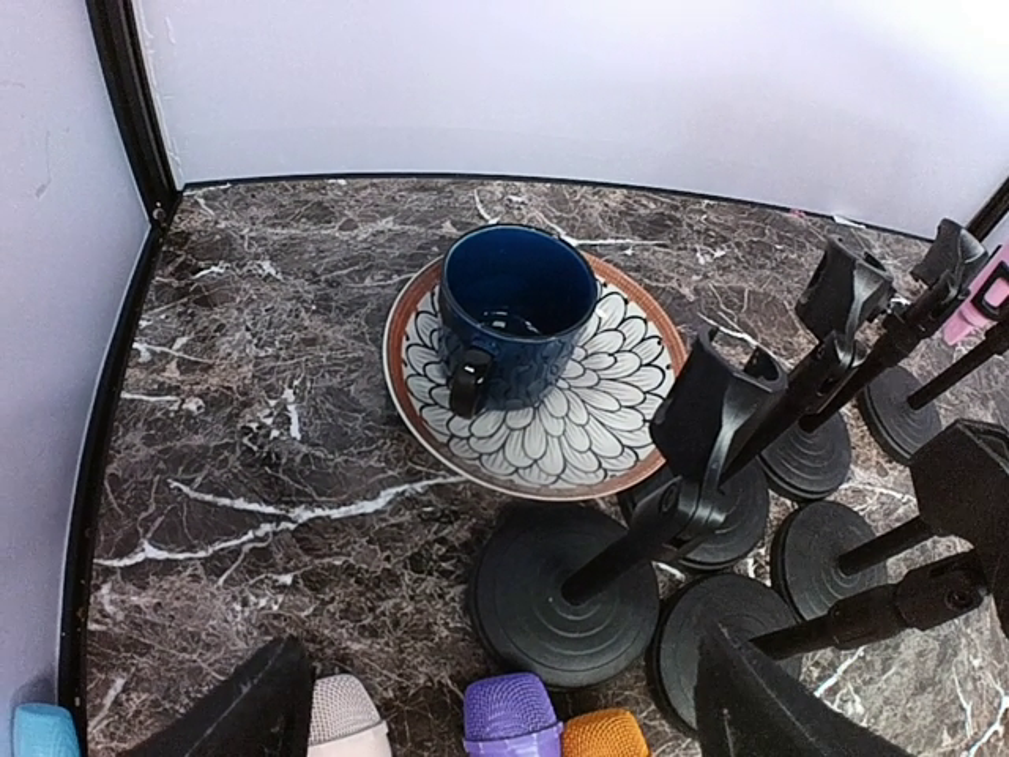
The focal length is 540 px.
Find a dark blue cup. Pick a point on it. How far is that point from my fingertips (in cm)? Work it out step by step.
Where the fingertips would meet: pixel (504, 667), depth ~ 9.2 cm
Dark blue cup: pixel (521, 292), depth ~ 35.1 cm
Ahead = object depth - fingertip depth = 35.1 - 9.2 = 25.9 cm
Right of the fingertips ~ 1.7 cm
Down from the fingertips ~ -11.2 cm
Distance = sqrt(ahead**2 + right**2 + down**2) = sqrt(25.9**2 + 1.7**2 + (-11.2)**2) = 28.3 cm
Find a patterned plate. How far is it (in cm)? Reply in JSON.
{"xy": [579, 445], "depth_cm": 34.1}
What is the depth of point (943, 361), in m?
0.480
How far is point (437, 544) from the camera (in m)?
0.303
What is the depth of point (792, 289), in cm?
48.6
